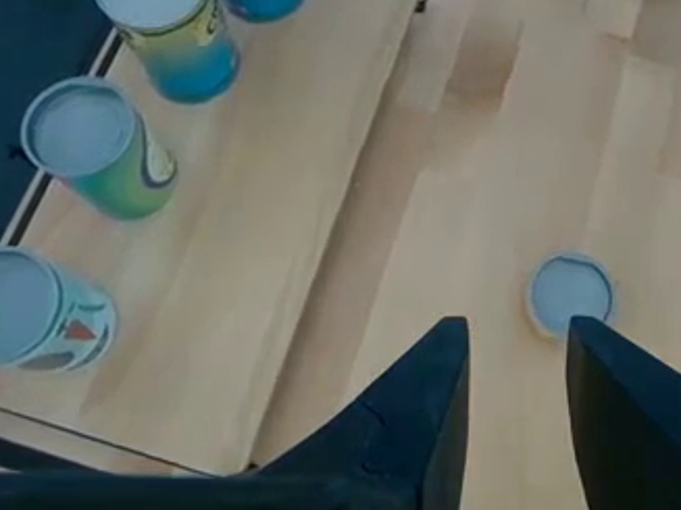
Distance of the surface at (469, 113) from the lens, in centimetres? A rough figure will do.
Roughly 54cm
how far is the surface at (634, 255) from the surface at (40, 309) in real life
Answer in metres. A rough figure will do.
Roughly 0.41m
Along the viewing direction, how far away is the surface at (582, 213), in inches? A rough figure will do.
Roughly 20in
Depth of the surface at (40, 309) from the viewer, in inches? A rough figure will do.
Roughly 16in
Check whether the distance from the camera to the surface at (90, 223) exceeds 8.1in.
Yes
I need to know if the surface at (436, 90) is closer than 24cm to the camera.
No
